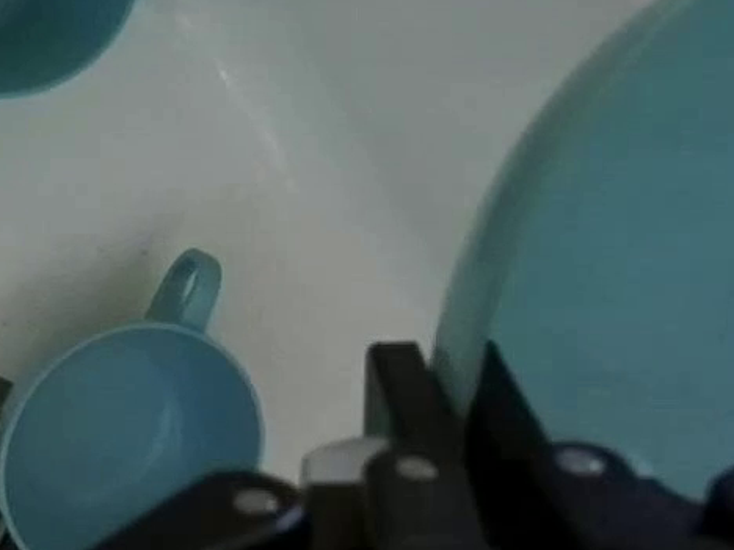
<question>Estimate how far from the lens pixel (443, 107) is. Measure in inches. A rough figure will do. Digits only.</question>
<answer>16</answer>
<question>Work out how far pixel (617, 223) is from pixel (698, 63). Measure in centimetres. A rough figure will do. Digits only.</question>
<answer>3</answer>
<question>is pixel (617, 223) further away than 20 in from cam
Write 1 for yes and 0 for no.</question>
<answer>0</answer>
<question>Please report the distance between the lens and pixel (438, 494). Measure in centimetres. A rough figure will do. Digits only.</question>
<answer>12</answer>
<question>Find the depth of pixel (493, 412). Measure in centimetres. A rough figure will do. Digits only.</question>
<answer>15</answer>
